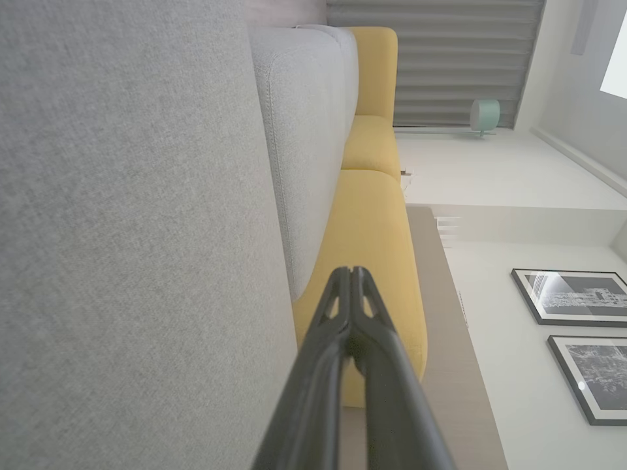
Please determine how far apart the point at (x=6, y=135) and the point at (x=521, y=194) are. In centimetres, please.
Around 245cm.
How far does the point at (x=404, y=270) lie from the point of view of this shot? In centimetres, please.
Around 98cm.
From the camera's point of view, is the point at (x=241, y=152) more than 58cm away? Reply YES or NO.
NO.
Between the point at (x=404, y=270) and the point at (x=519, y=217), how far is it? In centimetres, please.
Around 140cm.
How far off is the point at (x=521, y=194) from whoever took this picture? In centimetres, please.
Around 203cm.
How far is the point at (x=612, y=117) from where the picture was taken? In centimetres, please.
Around 225cm.
